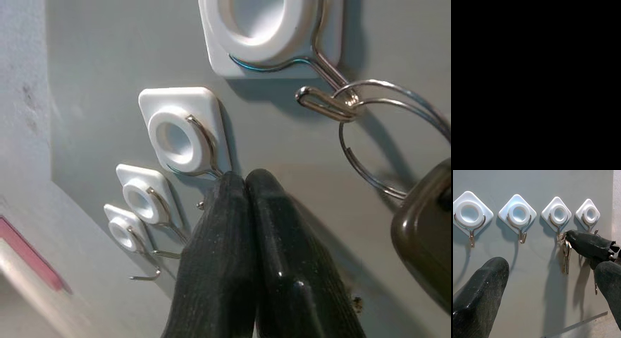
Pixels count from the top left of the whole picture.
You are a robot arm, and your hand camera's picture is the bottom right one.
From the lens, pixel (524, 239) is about 7.2 in away.
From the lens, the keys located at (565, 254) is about 8.9 in away.
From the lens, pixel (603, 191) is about 9.7 in away.
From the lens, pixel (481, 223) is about 6.6 in away.
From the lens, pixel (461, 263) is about 6.7 in away.
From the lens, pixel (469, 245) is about 6.8 in away.
